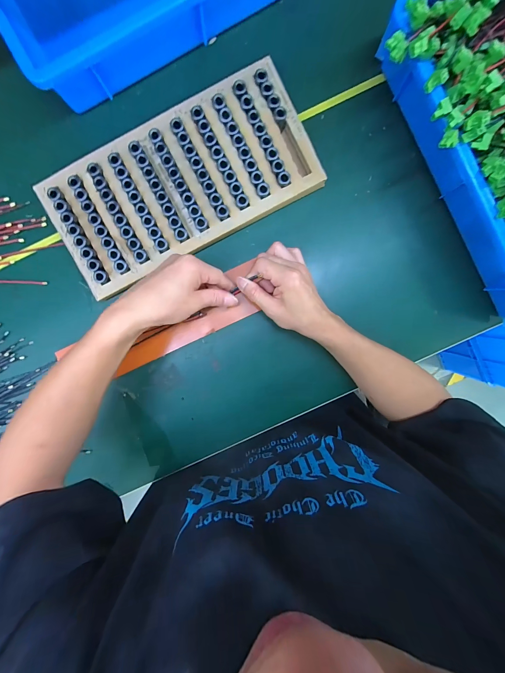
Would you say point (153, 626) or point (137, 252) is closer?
point (153, 626)

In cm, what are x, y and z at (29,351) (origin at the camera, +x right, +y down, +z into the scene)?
(-33.1, 2.2, 40.0)

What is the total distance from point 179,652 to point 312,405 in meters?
0.297

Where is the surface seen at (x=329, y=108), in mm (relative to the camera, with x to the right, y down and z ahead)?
(108, -320, 379)

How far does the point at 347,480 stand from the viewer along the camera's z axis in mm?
262

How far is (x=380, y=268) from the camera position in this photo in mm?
415

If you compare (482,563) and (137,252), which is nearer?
(482,563)

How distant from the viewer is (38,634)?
0.197 m

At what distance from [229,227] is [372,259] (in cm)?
22.2

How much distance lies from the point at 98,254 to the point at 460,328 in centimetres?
53.1

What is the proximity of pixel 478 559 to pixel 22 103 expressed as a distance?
69.5 cm

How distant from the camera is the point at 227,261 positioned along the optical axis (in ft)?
1.305

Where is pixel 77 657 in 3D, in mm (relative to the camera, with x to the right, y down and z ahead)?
(-122, 224, 188)

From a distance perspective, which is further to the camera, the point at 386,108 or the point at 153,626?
the point at 386,108

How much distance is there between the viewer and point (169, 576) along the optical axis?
0.716 ft

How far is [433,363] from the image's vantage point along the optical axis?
1.072 m

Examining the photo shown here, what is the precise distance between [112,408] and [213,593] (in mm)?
289

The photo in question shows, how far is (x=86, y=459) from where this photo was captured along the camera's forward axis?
40.5 cm

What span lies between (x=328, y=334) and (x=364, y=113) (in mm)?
318

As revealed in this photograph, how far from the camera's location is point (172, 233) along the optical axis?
0.372 meters

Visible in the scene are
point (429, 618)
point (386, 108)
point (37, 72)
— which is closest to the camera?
point (429, 618)

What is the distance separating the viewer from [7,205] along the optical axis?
0.383 meters

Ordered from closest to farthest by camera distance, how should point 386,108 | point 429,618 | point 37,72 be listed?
point 429,618 < point 37,72 < point 386,108
